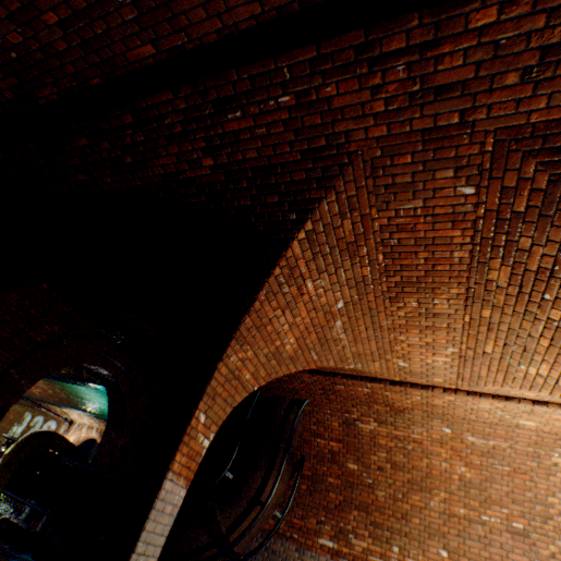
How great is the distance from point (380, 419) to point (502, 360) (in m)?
3.06

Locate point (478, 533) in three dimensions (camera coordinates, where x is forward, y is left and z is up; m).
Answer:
(6.18, -3.43, -4.40)

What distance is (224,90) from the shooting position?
110 inches

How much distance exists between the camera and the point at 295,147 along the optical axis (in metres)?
3.01

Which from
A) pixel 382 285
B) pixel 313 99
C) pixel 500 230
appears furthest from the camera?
pixel 382 285

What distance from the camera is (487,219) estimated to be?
3.17 meters

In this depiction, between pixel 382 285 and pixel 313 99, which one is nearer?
pixel 313 99

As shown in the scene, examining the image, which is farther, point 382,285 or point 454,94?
point 382,285

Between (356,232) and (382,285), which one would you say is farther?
(382,285)

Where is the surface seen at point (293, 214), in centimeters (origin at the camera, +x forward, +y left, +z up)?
(350, -12, 65)

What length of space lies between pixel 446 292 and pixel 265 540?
6082mm

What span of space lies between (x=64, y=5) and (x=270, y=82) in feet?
5.12

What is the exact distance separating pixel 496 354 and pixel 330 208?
9.39ft

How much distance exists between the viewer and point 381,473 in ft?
22.8

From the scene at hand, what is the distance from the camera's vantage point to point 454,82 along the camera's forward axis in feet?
7.79

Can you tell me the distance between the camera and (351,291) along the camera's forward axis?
4.27m

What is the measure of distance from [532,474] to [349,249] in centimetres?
542

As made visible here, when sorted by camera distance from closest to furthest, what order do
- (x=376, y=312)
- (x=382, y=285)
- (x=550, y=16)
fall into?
(x=550, y=16) < (x=382, y=285) < (x=376, y=312)

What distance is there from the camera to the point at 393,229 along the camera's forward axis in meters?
3.53

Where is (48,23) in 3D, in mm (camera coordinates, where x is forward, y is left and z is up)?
(2607, 1778, 1961)

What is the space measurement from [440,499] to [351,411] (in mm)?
2144

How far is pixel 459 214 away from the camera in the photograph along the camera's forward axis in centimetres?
322

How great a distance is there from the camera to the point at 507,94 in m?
2.35
